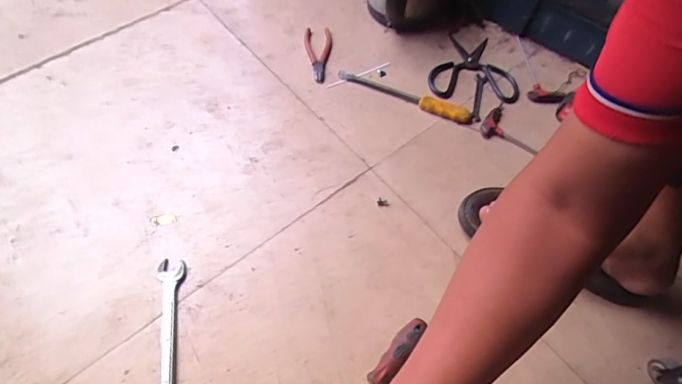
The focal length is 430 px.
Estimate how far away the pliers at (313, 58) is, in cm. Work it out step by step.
Edges: (324, 29), (324, 81)
Actual size across the view ~ 10.5 cm
Apparent size = 81 - 29 = 52 px
Depth = focal length * actual size / apparent size = 430 * 10.5 / 52 = 86.8 cm
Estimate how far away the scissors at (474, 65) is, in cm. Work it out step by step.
Edges: (427, 80), (516, 80)
Actual size across the view ~ 18.1 cm
Apparent size = 516 - 427 = 89 px
Depth = focal length * actual size / apparent size = 430 * 18.1 / 89 = 87.4 cm
